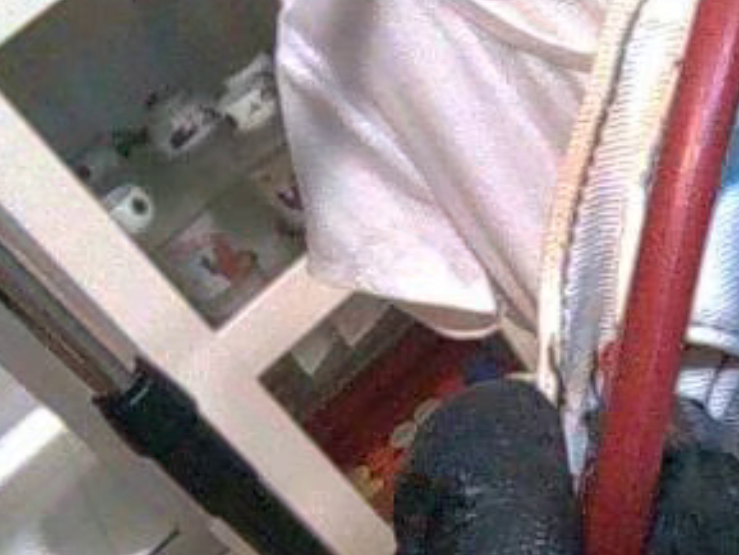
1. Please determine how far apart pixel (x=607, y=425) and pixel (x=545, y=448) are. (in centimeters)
0.7cm.
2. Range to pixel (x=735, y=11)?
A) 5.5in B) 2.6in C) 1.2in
B
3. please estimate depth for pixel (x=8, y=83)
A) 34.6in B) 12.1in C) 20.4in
A
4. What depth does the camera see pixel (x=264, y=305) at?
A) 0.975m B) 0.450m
A
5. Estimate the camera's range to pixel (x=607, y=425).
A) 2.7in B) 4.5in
A
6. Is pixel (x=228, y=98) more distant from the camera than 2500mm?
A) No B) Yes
A
